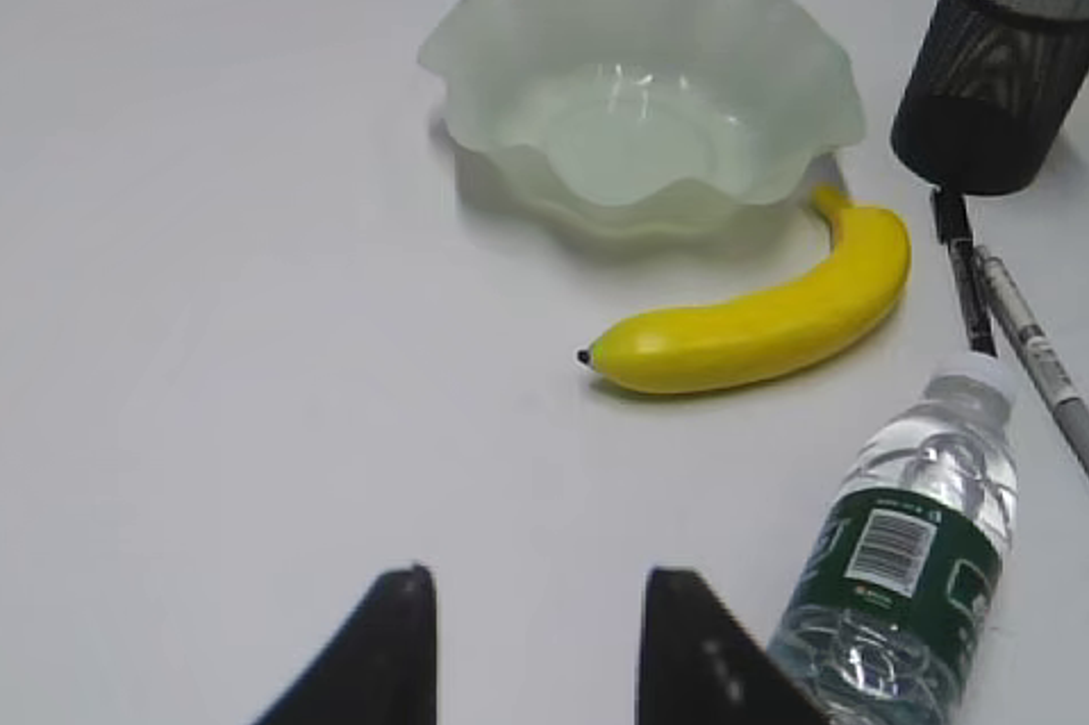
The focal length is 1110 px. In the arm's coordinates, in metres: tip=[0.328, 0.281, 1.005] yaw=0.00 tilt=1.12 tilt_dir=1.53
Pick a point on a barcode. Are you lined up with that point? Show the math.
Barcode: pixel (892, 548)
Going straight down, the gripper lands: below the image
Gap right in the image: about 0.133 m
Gap up in the image: about 0.143 m
Image right, in the arm's axes = (cos(yaw), sin(yaw)) = (cos(0.00), sin(0.00)) = (1.000, 0.000)
Image up, in the arm's axes = (-sin(yaw), cos(yaw)) = (0.000, 1.000)
Move = gap right * image right + gap up * image up = 0.133 * (1.000, 0.000) + 0.143 * (0.000, 1.000) = (0.133, 0.143) m
New position = tip + move = (0.328, 0.281) + (0.133, 0.143) = (0.461, 0.424) m
Length of the move = sqrt(0.133^2 + 0.143^2) = 0.195 m
Lined up (within 0.02 m)? 0.195 >= 0.02, so no
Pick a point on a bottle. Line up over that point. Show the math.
Bottle: pixel (878, 630)
Going straight down, the gripper lands: below the image
Gap right in the image: about 0.122 m
Gap up in the image: about 0.112 m
Image right, in the arm's axes = (cos(yaw), sin(yaw)) = (cos(0.00), sin(0.00)) = (1.000, 0.000)
Image up, in the arm's axes = (-sin(yaw), cos(yaw)) = (0.000, 1.000)
Move = gap right * image right + gap up * image up = 0.122 * (1.000, 0.000) + 0.112 * (0.000, 1.000) = (0.122, 0.112) m
New position = tip + move = (0.328, 0.281) + (0.122, 0.112) = (0.450, 0.393) m
Length of the move = sqrt(0.122^2 + 0.112^2) = 0.166 m
Lined up before the move (within 0.02 m)? 0.166 >= 0.02, so no
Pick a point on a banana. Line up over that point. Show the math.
Banana: pixel (771, 332)
Going straight down, the gripper lands: below the image
Gap right in the image: about 0.120 m
Gap up in the image: about 0.263 m
Image right, in the arm's axes = (cos(yaw), sin(yaw)) = (cos(0.00), sin(0.00)) = (1.000, 0.000)
Image up, in the arm's axes = (-sin(yaw), cos(yaw)) = (0.000, 1.000)
Move = gap right * image right + gap up * image up = 0.120 * (1.000, 0.000) + 0.263 * (0.000, 1.000) = (0.120, 0.263) m
New position = tip + move = (0.328, 0.281) + (0.120, 0.263) = (0.448, 0.544) m
Length of the move = sqrt(0.120^2 + 0.263^2) = 0.289 m
Lined up before the move (within 0.02 m)? 0.289 >= 0.02, so no
